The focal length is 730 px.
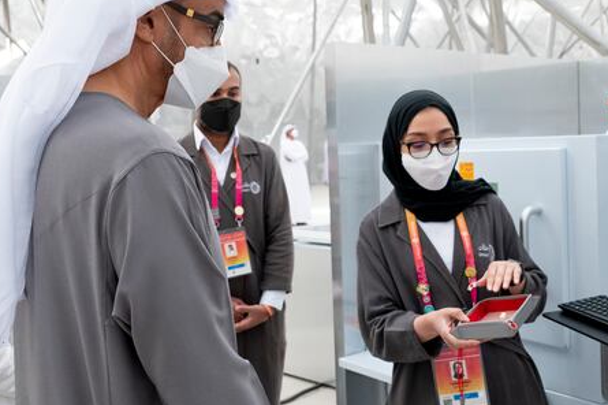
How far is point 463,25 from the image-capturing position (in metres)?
10.0

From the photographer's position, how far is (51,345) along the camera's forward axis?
1259 millimetres

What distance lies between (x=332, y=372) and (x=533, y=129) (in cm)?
219

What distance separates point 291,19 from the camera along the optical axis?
585 inches

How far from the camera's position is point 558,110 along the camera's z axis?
159 inches

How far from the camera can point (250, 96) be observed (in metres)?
15.3

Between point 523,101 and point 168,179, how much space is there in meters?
2.96

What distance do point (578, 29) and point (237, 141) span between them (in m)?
2.61

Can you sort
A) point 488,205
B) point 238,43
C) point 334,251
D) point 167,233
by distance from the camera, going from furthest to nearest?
point 238,43 → point 334,251 → point 488,205 → point 167,233

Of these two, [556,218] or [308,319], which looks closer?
[556,218]

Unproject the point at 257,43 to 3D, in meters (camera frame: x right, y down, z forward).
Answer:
(-0.93, -3.24, 14.82)

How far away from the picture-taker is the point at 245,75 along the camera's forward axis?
14699 mm

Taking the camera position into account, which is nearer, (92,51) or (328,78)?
(92,51)

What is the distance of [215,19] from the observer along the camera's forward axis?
4.78 ft

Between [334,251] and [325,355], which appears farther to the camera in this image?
[325,355]

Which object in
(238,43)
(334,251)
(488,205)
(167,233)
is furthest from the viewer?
(238,43)

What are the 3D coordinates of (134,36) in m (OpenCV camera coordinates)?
(-0.31, -0.31, 1.37)

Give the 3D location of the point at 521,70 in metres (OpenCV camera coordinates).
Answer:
(1.13, -0.69, 3.71)

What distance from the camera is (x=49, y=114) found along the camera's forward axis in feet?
4.17

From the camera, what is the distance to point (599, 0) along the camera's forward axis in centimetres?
1275

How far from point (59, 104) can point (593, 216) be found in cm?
185

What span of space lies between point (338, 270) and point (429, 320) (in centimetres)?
91

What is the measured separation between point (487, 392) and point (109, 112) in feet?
4.48
